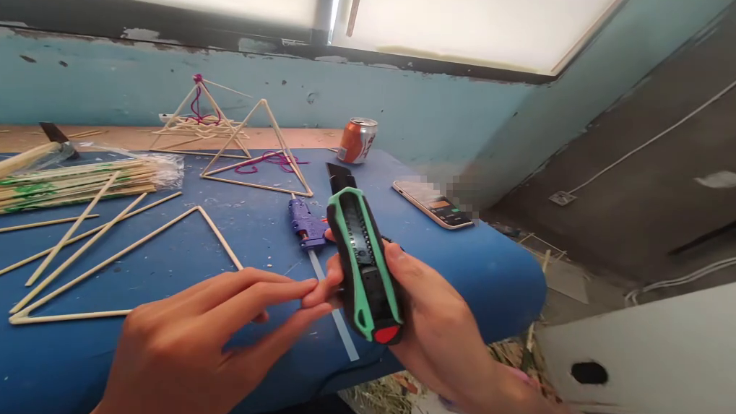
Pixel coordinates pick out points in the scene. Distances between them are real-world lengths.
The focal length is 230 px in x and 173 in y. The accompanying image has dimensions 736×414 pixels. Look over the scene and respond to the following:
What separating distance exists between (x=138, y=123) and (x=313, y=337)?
2.311 ft

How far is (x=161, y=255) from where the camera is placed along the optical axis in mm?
222

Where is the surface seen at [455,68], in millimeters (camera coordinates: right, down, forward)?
(267, -568, 725)

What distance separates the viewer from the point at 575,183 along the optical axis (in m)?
1.596

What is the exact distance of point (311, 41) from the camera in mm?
488

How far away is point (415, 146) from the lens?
99.9 cm

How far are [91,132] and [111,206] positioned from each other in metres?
0.348

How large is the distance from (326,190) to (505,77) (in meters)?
0.895

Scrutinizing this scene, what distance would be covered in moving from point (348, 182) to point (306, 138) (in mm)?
473

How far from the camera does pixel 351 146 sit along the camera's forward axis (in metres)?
0.447

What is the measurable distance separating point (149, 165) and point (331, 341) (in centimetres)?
39.5

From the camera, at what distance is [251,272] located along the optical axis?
0.145 m

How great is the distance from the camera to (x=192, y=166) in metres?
0.356

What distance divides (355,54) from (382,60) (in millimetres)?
86

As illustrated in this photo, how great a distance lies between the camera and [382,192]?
0.423 metres

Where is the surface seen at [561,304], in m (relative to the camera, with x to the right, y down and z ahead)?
(0.941, 0.633, 1.411)

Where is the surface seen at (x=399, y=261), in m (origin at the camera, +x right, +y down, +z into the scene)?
(0.020, 0.050, 0.170)

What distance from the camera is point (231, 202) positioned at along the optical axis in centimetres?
31.2
